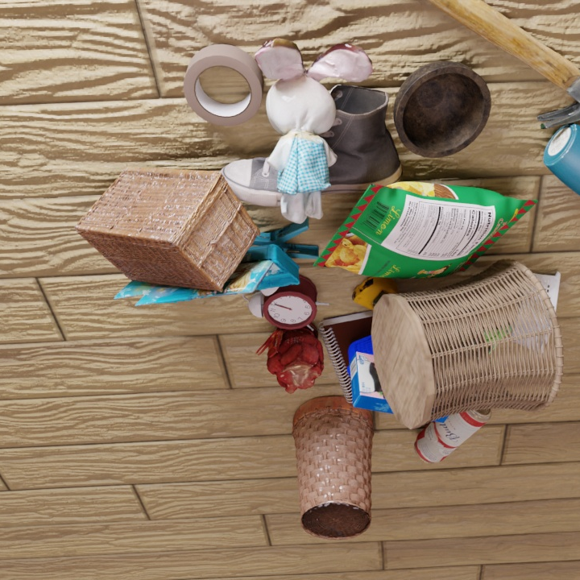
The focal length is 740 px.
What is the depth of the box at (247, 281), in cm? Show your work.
Edge pixels: (114, 296), (298, 266)
True size: about 25.9 cm
Apparent size = sqrt((298 - 114)^2 + (296 - 266)^2) = 186 px
Depth = focal length * true size / apparent size = 740 * 25.9 / 186 = 103.0 cm
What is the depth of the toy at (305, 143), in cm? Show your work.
Edge pixels: (293, 43), (293, 222)
True size: about 20.4 cm
Apparent size = 222 - 43 = 179 px
Depth = focal length * true size / apparent size = 740 * 20.4 / 179 = 84.3 cm
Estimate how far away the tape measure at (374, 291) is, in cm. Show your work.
Edge pixels: (356, 303), (391, 279)
True size: about 6.7 cm
Apparent size = sqrt((391 - 356)^2 + (303 - 279)^2) = 42 px
Depth = focal length * true size / apparent size = 740 * 6.7 / 42 = 118.0 cm
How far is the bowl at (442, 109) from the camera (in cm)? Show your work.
Edge pixels: (393, 109), (490, 109)
True size: about 11.9 cm
Apparent size = 490 - 393 = 97 px
Depth = focal length * true size / apparent size = 740 * 11.9 / 97 = 90.8 cm
